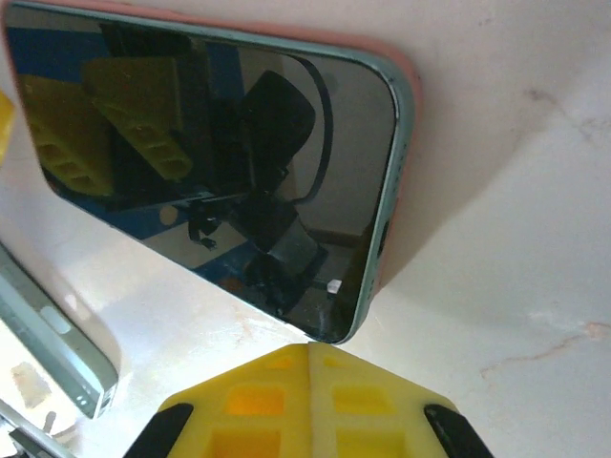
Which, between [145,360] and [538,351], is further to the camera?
[145,360]

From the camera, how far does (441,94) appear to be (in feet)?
0.255

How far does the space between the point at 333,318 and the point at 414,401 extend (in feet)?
0.110

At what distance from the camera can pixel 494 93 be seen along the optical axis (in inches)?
2.87

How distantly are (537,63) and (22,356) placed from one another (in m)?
0.420

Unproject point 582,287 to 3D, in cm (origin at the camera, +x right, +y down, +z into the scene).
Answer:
(5.8, 1.2, 7.8)

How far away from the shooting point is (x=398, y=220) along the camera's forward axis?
9.4 cm

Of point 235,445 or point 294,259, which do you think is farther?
point 294,259

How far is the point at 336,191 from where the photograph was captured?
3.25 inches

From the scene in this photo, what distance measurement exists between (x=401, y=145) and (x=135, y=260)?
0.136 metres

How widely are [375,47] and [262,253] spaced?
57 mm

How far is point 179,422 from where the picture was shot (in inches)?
2.34

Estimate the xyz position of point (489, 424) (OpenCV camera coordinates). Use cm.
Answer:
(5.1, 5.4, 10.3)

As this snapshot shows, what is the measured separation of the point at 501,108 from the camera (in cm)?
7.3

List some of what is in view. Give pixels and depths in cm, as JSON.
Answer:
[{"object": "salmon-pink phone case", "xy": [405, 86], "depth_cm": 7.2}]

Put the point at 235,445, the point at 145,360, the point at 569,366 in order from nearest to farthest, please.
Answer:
the point at 235,445
the point at 569,366
the point at 145,360

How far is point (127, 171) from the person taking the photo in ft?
0.384

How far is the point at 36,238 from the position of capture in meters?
0.214
